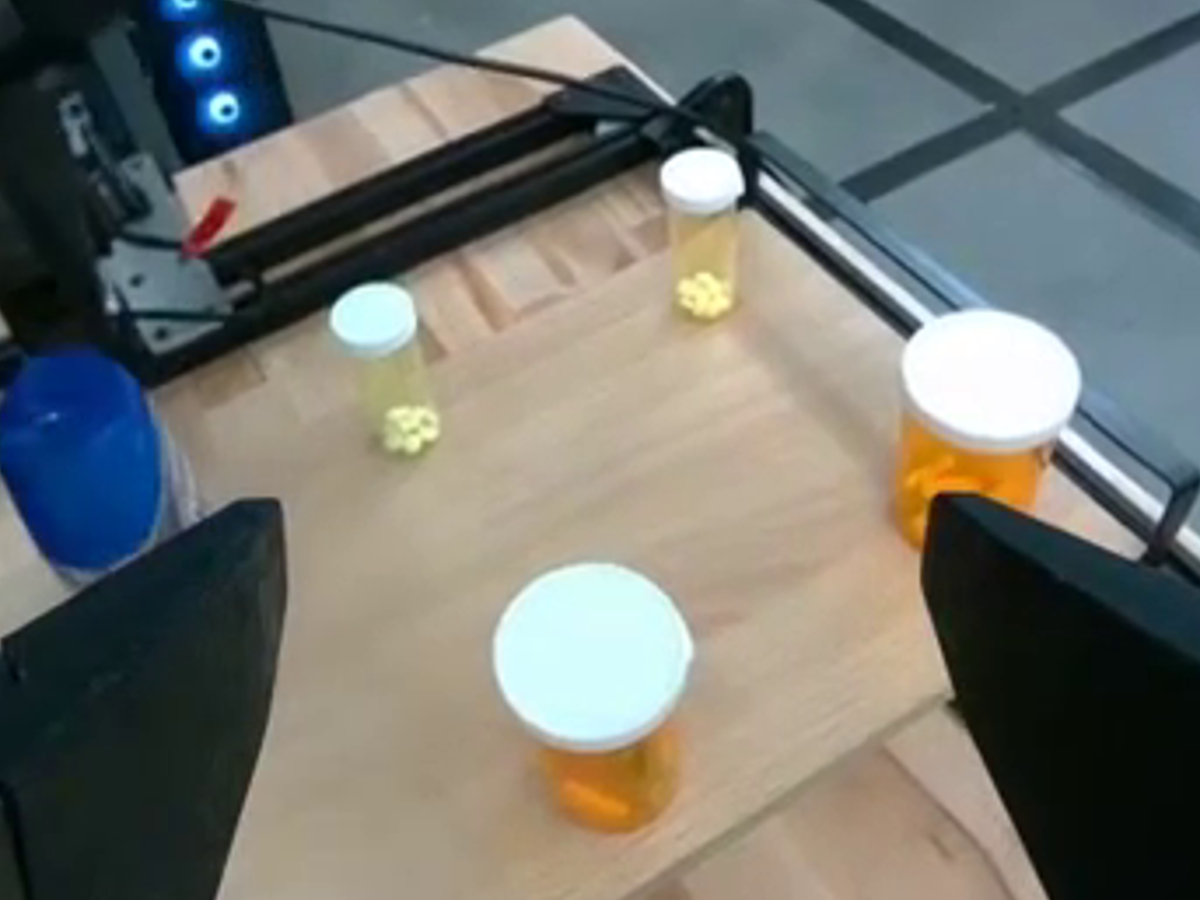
If the white cap near (589, 635) had been mistakenly moved to exactly where the small orange bottle near (995, 376) is, which way would it need to go back in the image, right or left? left
If a person has spotted the white cap near (589, 635), is looking leftward in the picture the right advice for finding the small orange bottle near (995, 376)? no
